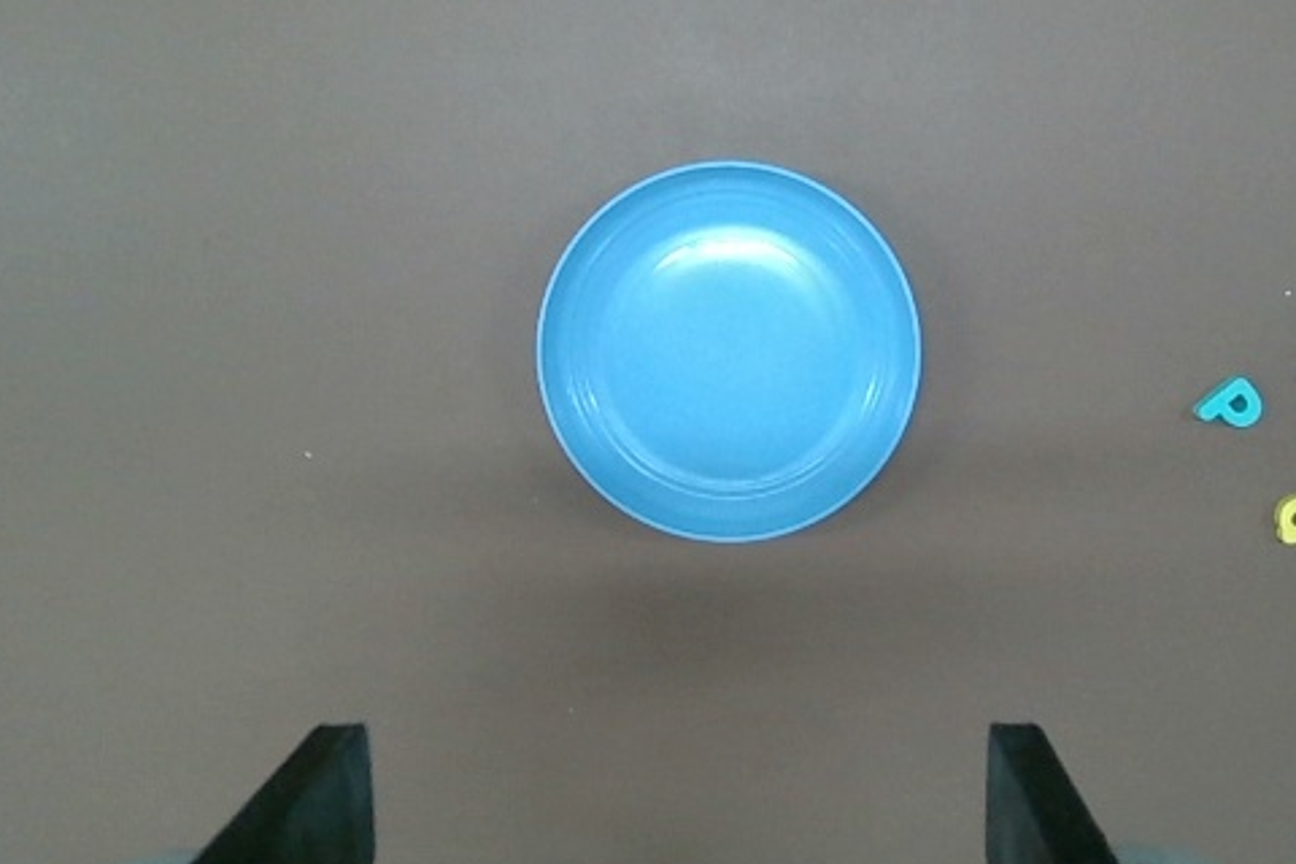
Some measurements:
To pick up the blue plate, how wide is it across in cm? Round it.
20
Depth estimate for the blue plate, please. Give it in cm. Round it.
56
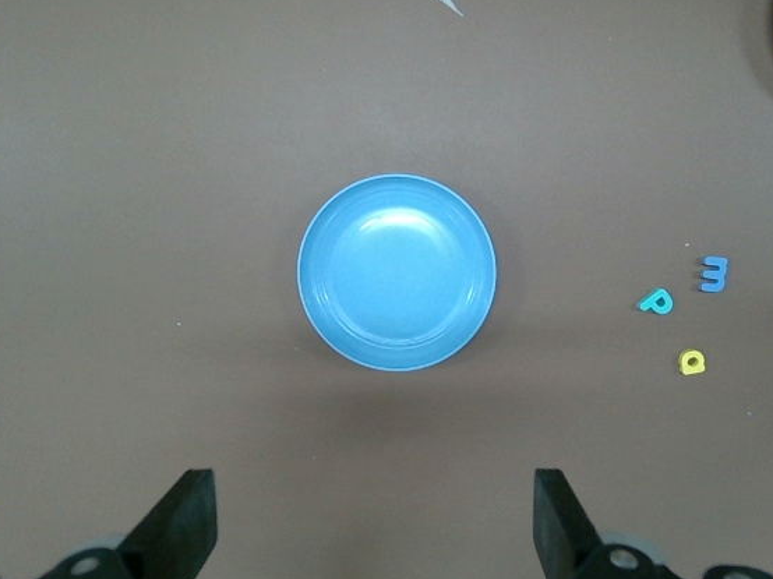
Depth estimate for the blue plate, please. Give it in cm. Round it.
55
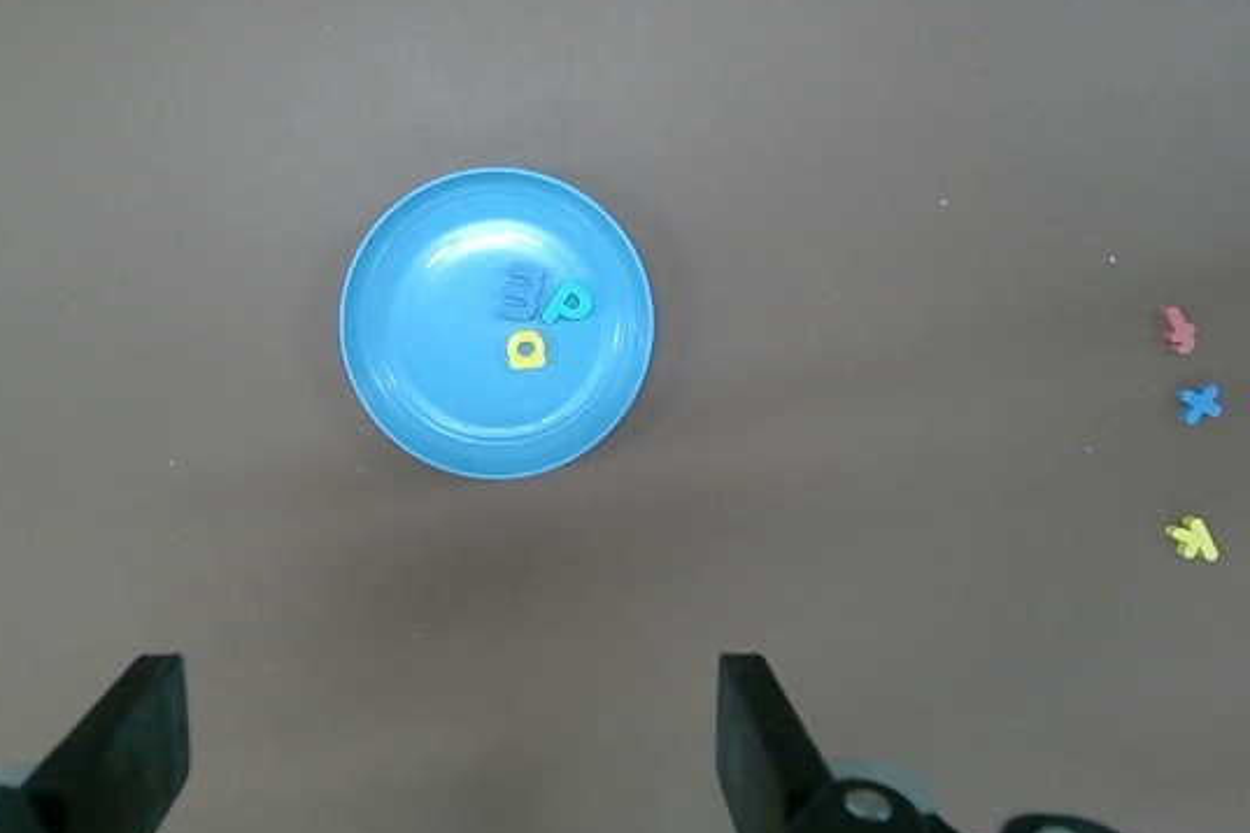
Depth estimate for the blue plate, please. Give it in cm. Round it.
59
